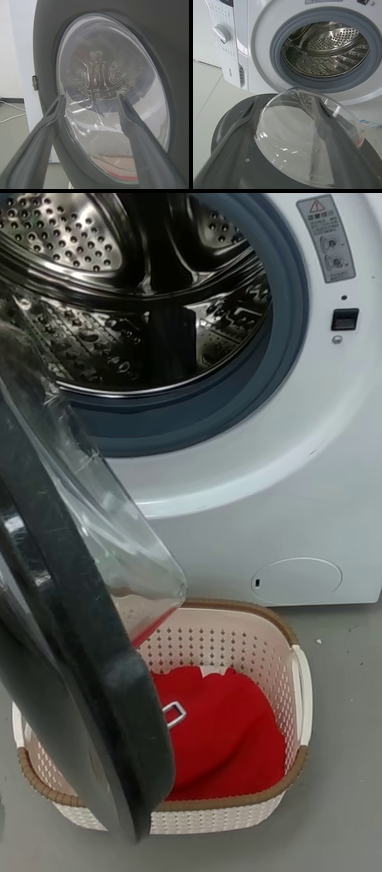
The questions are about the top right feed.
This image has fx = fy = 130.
Could you estimate how far the point at (379, 112) is from the camera? Approximately 57.5 cm.
what depth is the point at (321, 14) at It's about 31.0 cm away.
Is it the case that the point at (331, 33) lies farther from the camera than the point at (262, 30)? yep
Is distance camera to the point at (218, 78) smaller than 300 cm? yep
If you stretched a string from the point at (331, 33) straight to the point at (342, 72), how long would it be? Approximately 28.6 cm.
the camera and the point at (222, 109) more than 50 cm apart? yep
